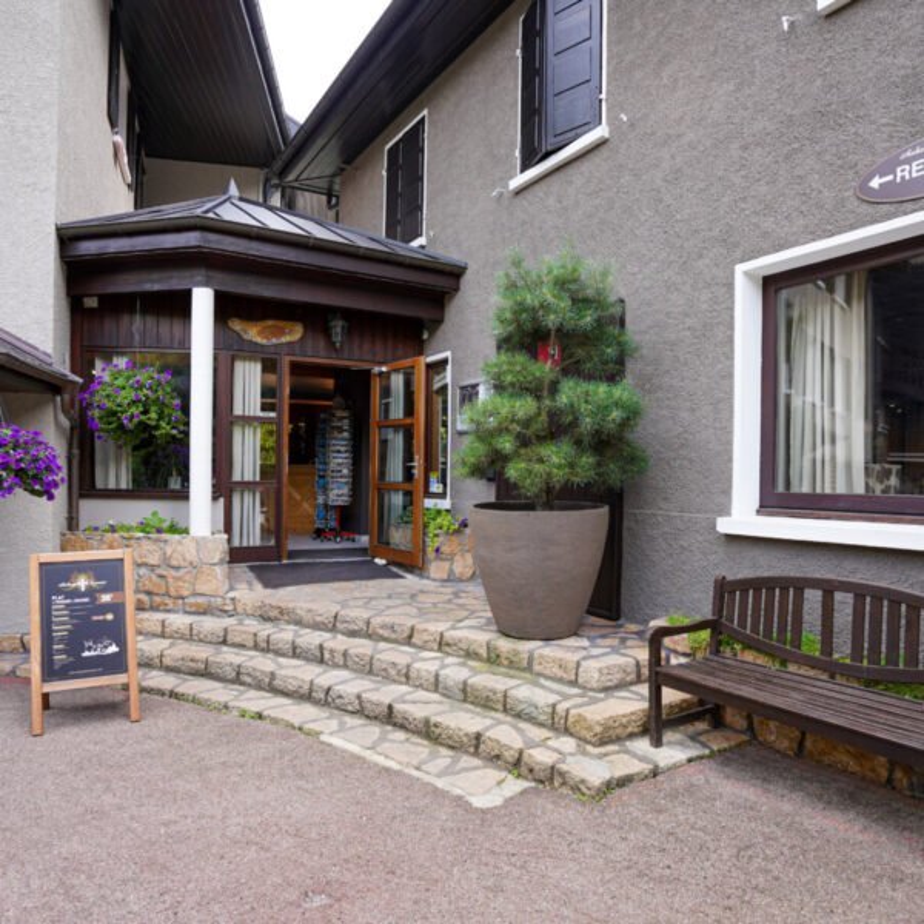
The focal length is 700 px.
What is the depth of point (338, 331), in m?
6.855
